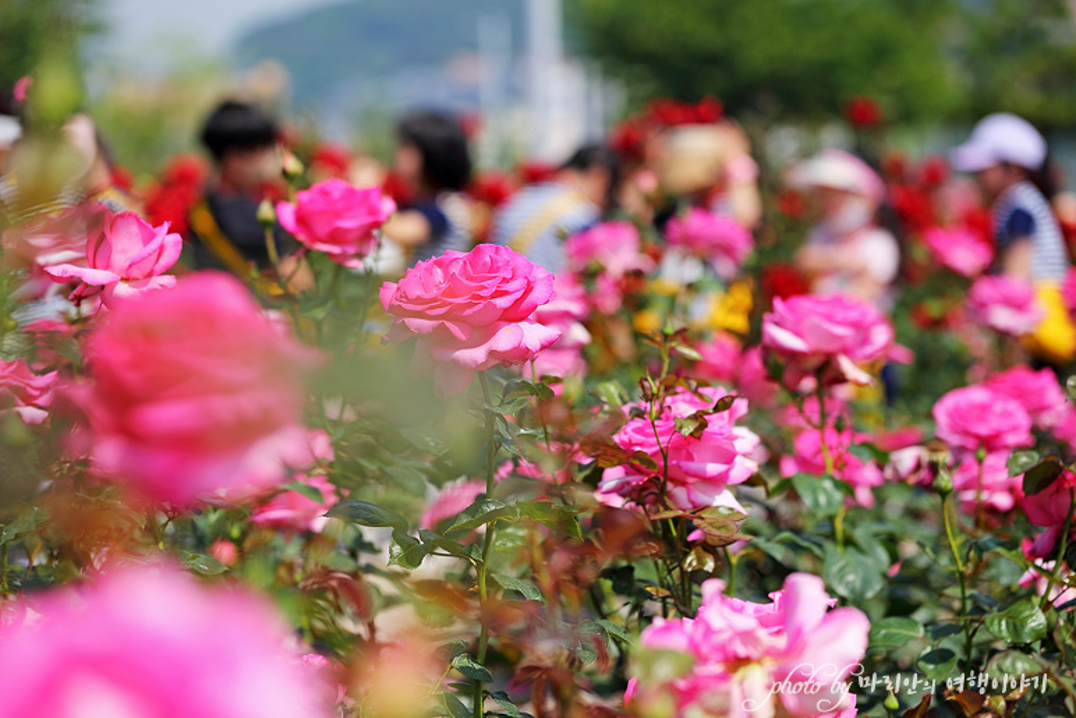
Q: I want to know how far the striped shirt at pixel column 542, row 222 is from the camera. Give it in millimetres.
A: 3427 mm
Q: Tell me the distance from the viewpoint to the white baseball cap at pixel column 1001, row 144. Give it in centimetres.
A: 386.8 cm
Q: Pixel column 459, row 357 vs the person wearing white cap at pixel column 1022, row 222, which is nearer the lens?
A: pixel column 459, row 357
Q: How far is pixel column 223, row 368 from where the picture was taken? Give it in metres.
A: 1.498 m
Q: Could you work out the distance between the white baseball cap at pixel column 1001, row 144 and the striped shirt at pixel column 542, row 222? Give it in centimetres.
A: 122.9 cm
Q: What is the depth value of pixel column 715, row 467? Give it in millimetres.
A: 1966 mm
